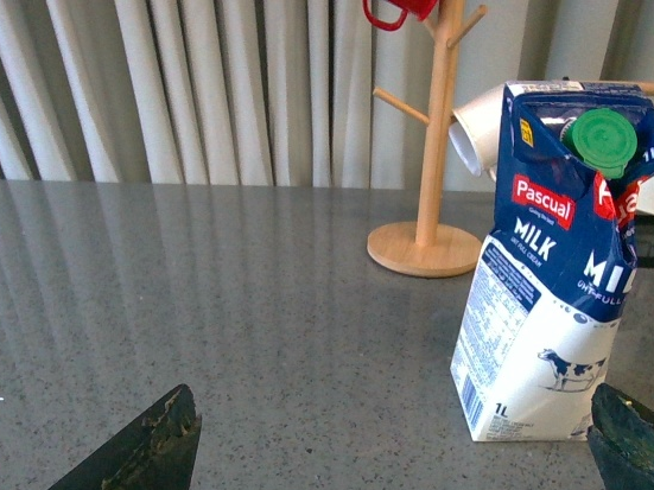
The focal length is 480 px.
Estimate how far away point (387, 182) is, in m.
0.718
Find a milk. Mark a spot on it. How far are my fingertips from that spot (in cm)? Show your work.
Where the fingertips would meet: at (384, 391), depth ≈ 10.2 cm
Milk: at (556, 267), depth ≈ 23.3 cm
Forward = object depth − fingertip depth = 23.3 − 10.2 = 13.1 cm
Right of the fingertips ≈ 9.6 cm
Down from the fingertips ≈ -3.3 cm
Distance = √(forward² + right² + down²) = √(13.1² + 9.6² + (-3.3)²) = 16.6 cm
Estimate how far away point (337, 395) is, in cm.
32.6
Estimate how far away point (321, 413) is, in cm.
31.0
